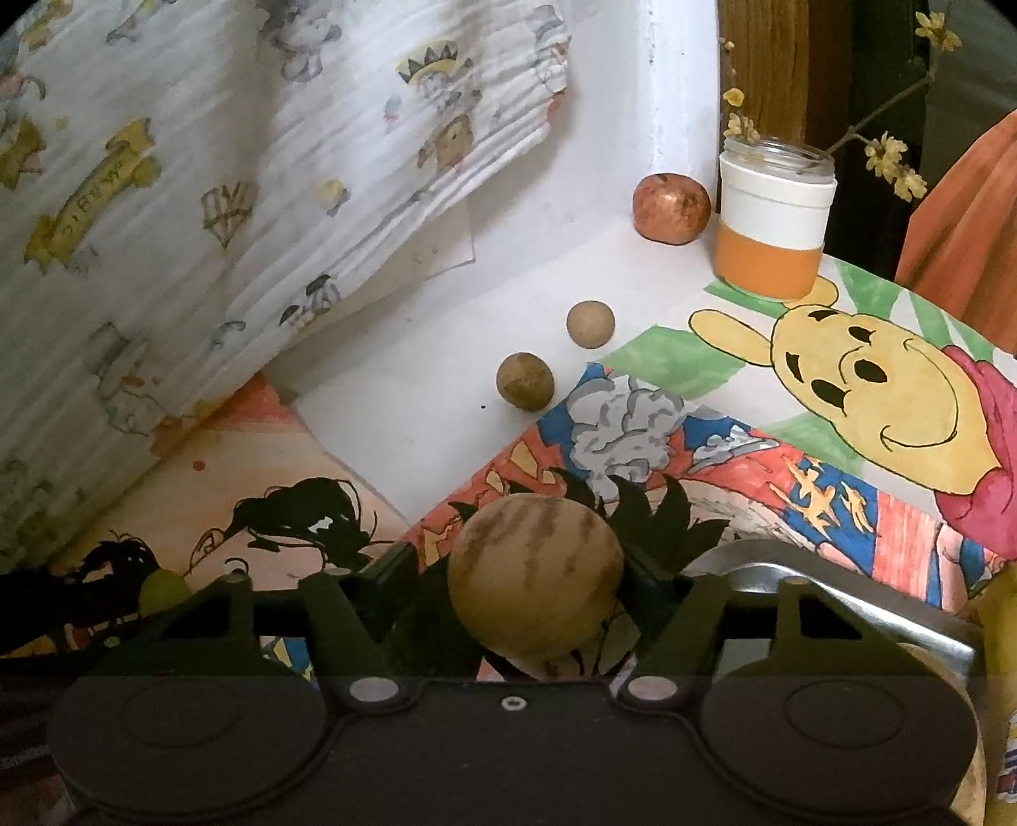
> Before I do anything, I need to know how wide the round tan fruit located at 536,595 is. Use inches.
Approximately 1.7 inches
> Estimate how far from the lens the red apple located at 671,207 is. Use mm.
Approximately 326 millimeters
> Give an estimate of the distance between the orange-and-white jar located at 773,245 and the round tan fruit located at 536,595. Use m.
Approximately 0.275 meters
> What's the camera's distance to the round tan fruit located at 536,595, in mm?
Approximately 110 millimeters
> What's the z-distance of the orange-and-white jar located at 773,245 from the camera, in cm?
Approximately 25.9 centimeters
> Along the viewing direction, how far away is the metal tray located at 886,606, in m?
Approximately 0.123 meters
